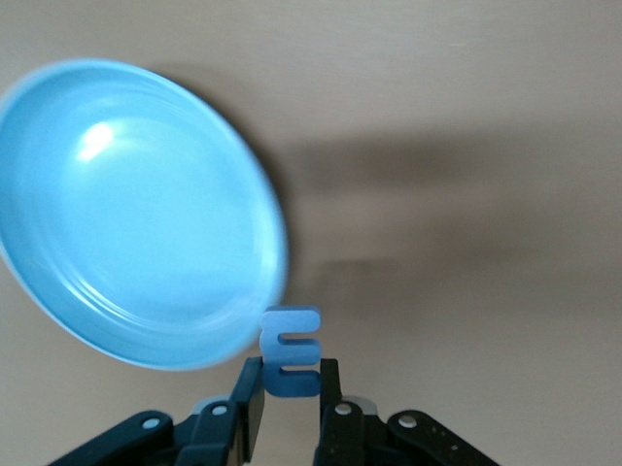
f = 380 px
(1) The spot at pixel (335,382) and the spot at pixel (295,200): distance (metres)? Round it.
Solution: approximately 0.12 m
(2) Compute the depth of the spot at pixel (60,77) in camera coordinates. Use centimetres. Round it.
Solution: approximately 20 cm
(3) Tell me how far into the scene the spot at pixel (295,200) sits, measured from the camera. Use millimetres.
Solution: approximately 224 mm
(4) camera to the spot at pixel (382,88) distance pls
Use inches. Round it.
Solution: approximately 8 in
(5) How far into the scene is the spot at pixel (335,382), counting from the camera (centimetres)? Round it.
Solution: approximately 14 cm
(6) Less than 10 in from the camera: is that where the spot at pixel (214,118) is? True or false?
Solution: true
